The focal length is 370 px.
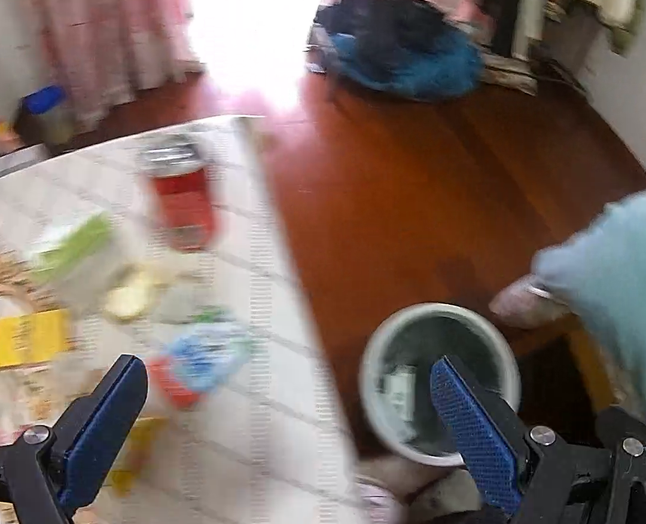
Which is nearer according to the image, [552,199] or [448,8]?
[448,8]

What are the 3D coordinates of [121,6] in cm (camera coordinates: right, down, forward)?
(-63.3, -83.5, 84.5)

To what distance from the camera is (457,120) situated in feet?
4.107

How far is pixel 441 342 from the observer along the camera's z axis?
2.059ft

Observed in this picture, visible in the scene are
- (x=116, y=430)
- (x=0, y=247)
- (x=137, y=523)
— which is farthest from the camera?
(x=0, y=247)

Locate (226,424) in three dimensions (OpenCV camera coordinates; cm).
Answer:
(-8.1, 14.3, 29.1)

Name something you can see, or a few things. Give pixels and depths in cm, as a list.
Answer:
- green-white packet (75,248): 27.4 cm
- yellow packet (29,339): 28.2 cm
- blue wrapper (210,356): 29.2 cm
- red can (183,201): 30.0 cm
- blue-lidded jar (45,114): 87.9 cm

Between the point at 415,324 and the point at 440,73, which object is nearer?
the point at 415,324

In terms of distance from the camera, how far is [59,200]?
1.254ft

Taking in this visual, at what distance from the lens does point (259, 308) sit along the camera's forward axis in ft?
1.145

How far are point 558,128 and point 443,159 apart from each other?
2.605 feet

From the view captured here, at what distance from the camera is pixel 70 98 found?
0.922 metres

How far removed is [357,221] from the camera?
37.94 inches

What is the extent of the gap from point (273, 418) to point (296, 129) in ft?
3.267

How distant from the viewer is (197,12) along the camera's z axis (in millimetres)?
1606

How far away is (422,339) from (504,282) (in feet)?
1.443

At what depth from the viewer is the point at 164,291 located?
13.53 inches

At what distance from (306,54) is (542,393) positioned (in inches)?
58.62
